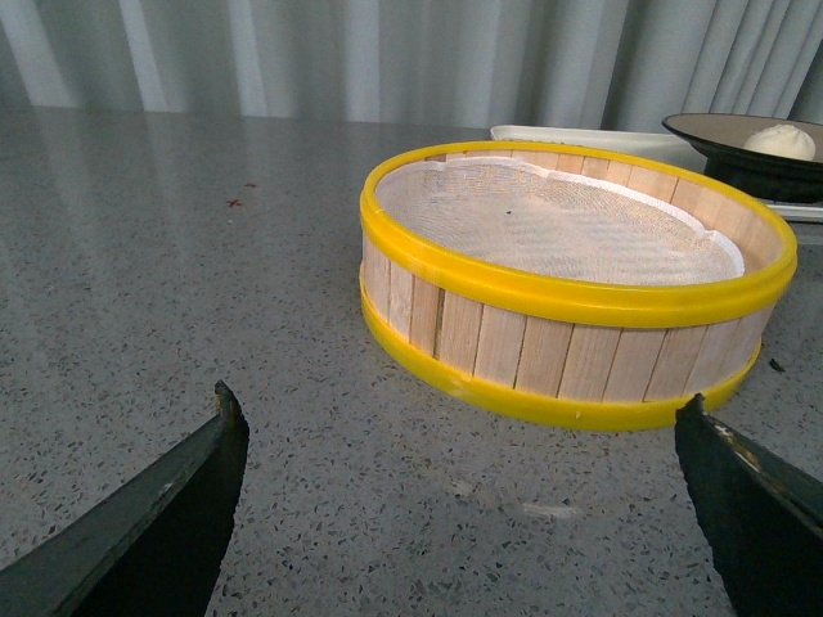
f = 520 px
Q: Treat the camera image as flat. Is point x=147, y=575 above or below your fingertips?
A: Point x=147, y=575 appears below the fingertips in the camera image.
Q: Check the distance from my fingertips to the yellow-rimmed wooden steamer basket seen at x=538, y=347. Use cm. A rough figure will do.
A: 10cm in a straight line.
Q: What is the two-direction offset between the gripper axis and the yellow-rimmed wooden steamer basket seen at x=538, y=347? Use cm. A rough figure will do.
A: It's 4cm to the right and 4cm down.
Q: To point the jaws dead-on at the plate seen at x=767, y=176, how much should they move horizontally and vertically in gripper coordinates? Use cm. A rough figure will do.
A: The gripper should go 27cm to the right and 4cm down.
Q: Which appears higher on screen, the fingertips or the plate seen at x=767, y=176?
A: The plate seen at x=767, y=176 is higher in the 2D image.
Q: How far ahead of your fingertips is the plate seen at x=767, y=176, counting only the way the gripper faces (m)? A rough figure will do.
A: The plate seen at x=767, y=176 is 0.33m ahead.
